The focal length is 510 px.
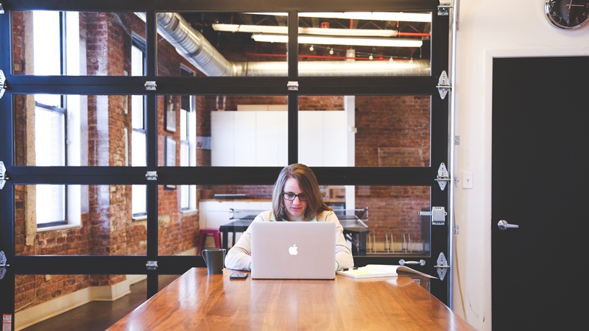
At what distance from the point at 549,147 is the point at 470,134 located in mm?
572

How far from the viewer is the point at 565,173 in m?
3.53

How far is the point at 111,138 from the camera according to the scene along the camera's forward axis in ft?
14.3

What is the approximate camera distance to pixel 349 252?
2680 millimetres

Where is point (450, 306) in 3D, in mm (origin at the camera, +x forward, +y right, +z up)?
(3469, 1065, -960)

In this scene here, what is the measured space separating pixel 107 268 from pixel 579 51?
11.7ft

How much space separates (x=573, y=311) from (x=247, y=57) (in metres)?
2.84

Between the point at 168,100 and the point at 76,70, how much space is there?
2.32ft

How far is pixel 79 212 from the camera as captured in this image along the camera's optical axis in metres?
4.27

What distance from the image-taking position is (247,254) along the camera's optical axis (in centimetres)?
269

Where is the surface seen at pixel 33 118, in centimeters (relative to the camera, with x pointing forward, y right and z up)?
(387, -198, 36)

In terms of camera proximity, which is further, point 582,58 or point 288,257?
point 582,58

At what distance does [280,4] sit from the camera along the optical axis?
139 inches

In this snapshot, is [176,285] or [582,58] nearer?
[176,285]

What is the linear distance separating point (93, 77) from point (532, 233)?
3234 mm

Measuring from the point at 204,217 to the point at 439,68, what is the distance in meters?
1.98

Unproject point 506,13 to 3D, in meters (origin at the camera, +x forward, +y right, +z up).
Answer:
(3.48, 1.45, 1.04)

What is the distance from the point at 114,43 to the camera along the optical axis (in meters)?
4.03

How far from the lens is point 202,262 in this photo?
3525mm

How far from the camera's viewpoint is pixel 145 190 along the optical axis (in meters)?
3.58

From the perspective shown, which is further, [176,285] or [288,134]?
[288,134]
